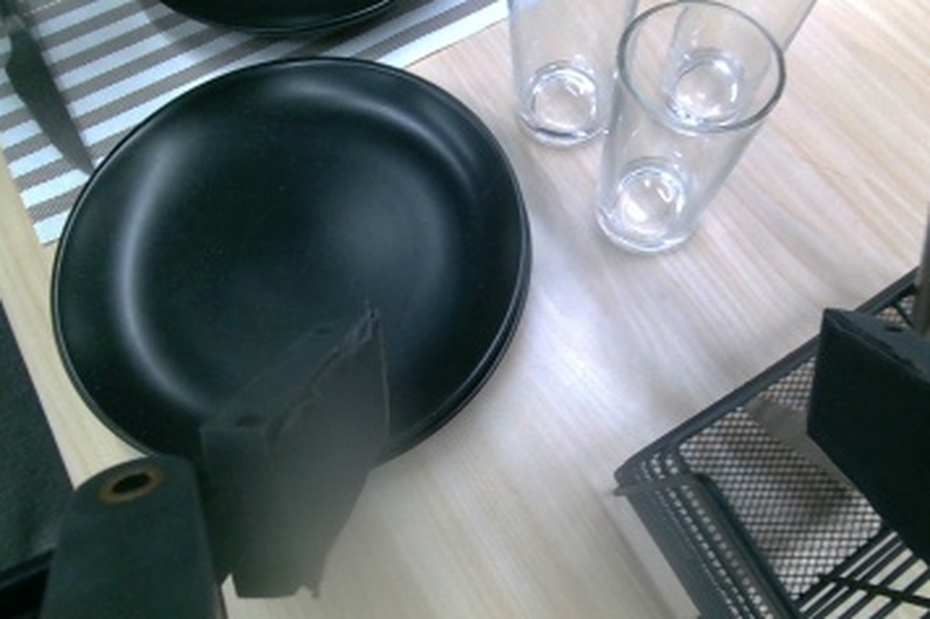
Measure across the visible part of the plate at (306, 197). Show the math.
Physical span ~ 21.3 cm
Opposite edges: (55, 263), (528, 257)
Span in the image = sqrt((528 - 55)**2 + (263 - 257)**2) = 473 px
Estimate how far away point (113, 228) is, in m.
0.27
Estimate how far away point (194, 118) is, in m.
0.29
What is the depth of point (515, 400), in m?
0.28
